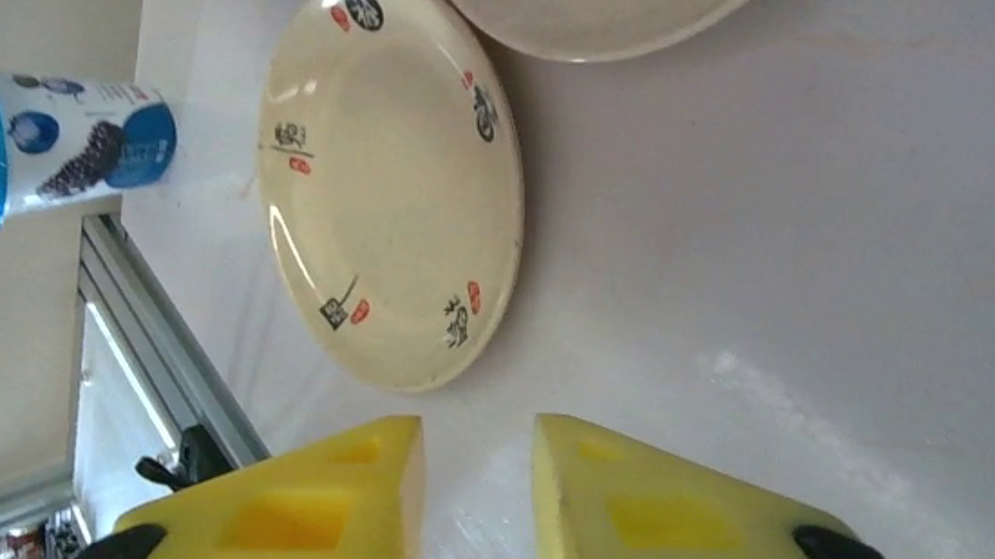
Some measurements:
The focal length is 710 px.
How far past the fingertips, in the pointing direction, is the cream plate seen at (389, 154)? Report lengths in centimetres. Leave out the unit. 17.3
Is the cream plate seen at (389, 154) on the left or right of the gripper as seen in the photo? left
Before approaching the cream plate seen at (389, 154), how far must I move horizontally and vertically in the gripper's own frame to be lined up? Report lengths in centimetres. 3.2 left, then 3.3 down
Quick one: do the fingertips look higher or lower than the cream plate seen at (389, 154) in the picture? lower
